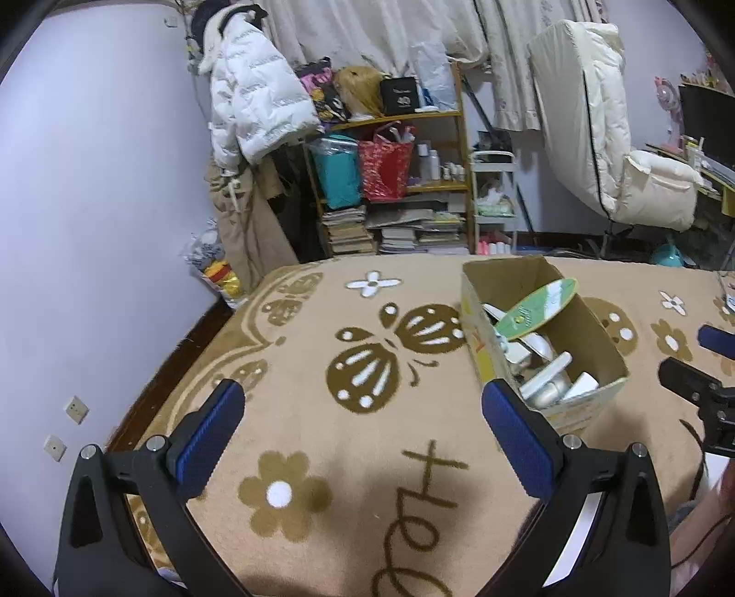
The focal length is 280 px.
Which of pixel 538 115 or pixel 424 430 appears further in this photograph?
pixel 538 115

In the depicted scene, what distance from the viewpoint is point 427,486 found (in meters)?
0.262

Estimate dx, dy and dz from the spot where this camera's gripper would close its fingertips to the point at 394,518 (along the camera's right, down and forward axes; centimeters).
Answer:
(3.4, 19.8, 10.5)

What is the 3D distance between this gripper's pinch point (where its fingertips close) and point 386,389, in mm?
270

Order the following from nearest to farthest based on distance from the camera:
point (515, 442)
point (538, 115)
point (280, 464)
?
point (515, 442)
point (280, 464)
point (538, 115)

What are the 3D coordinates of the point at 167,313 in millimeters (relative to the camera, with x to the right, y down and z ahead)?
(-892, 60, 1073)

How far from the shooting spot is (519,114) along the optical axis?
36.24 inches

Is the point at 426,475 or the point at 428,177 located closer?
the point at 426,475

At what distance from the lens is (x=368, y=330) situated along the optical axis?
1.566 feet

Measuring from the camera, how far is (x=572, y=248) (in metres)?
1.302

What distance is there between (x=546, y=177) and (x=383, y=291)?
1.274 m

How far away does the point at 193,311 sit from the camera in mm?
1221

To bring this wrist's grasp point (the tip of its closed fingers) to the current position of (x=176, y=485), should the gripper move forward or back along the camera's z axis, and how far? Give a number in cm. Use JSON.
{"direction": "back", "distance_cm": 7.9}

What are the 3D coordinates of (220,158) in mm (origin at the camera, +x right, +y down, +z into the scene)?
(-570, -566, 929)

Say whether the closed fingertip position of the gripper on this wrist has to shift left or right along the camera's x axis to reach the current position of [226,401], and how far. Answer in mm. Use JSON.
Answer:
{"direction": "left", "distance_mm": 49}

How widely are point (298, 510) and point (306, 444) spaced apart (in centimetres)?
9.3

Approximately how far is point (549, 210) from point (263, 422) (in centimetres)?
162.8

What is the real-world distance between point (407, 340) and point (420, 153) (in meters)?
0.975

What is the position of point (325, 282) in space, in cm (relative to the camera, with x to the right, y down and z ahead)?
(-8.5, -4.0, 63.4)

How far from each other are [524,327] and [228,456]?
445 mm

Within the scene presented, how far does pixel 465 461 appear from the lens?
275 mm

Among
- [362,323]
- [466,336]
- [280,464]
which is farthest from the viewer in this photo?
[362,323]

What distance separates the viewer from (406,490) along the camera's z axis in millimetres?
262

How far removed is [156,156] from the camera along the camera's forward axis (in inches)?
36.39

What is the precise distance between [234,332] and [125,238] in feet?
2.721

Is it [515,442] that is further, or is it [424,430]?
[424,430]

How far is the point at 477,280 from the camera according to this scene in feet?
1.347
